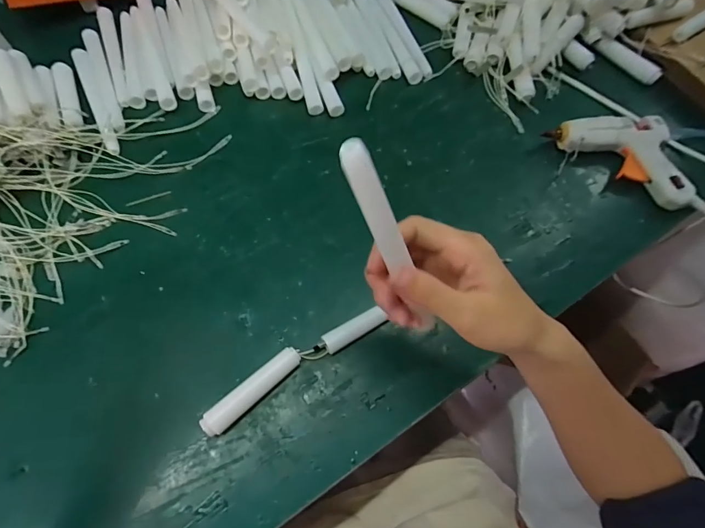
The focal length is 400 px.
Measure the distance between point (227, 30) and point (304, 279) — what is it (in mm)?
290

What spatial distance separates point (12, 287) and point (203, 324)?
0.172 m

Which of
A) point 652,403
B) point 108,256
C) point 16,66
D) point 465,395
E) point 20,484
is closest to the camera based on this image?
point 20,484

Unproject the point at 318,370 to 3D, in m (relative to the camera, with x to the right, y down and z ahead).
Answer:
(-0.029, 0.090, 0.333)

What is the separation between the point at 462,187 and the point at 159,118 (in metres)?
0.332

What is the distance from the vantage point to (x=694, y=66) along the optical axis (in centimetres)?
45.4

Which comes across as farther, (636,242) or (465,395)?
(465,395)

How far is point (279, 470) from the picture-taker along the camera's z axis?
0.994 ft

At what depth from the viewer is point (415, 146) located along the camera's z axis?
1.423 ft

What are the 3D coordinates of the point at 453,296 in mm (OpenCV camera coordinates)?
(55, 18, 219)

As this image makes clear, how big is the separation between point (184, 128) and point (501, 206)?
34.5 centimetres

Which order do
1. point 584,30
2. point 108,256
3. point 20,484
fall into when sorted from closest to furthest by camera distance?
point 20,484 → point 108,256 → point 584,30

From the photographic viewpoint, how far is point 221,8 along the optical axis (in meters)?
0.457

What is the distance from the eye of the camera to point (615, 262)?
379mm

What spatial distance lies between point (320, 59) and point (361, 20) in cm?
9.8

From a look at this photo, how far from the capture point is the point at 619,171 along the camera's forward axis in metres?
0.412

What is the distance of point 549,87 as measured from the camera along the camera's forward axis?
46.3 centimetres

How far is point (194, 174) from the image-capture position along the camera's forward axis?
1.353 ft

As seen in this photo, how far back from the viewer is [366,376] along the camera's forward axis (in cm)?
33.4

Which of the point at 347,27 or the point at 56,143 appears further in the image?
the point at 347,27

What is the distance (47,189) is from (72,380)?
0.193 metres

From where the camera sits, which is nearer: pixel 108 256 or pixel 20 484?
pixel 20 484

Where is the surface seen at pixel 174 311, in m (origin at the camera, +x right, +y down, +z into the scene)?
(-0.159, 0.043, 0.355)
